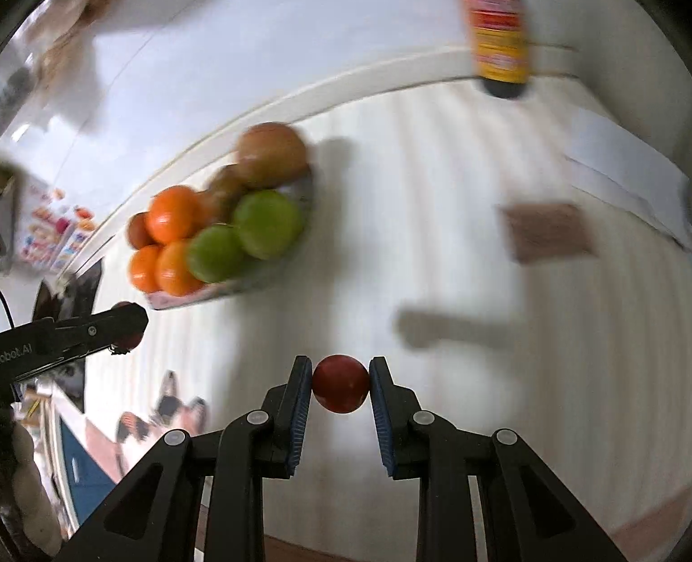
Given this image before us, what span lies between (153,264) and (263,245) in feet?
0.57

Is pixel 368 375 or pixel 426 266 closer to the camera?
pixel 368 375

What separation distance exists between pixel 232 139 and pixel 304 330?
31.2 cm

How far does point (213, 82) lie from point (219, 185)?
177mm

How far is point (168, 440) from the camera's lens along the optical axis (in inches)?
2.28

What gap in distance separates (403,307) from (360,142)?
18.3cm

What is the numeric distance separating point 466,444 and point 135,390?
0.42 meters

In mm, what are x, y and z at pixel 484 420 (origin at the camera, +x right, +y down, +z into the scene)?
(89, 87, 145)

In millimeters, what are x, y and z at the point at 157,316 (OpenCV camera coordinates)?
(-254, 46, 311)

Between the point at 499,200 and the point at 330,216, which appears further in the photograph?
the point at 330,216

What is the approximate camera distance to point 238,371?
22.9 centimetres

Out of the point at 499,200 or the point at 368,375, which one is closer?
the point at 368,375

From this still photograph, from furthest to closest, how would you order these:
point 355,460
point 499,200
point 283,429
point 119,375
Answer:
point 119,375
point 499,200
point 355,460
point 283,429

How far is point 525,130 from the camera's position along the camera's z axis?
0.20 meters

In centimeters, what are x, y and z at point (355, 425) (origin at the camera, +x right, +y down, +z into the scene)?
(0.7, 10.1, 17.6)

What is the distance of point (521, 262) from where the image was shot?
17.0 centimetres

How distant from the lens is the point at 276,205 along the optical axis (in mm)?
210

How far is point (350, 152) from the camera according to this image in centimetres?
26.9

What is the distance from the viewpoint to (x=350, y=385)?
0.11m

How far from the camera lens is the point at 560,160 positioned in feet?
0.58

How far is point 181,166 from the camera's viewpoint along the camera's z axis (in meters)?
0.38

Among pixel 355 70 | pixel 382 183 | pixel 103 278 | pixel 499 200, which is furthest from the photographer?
pixel 103 278

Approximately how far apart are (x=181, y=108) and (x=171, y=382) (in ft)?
1.21
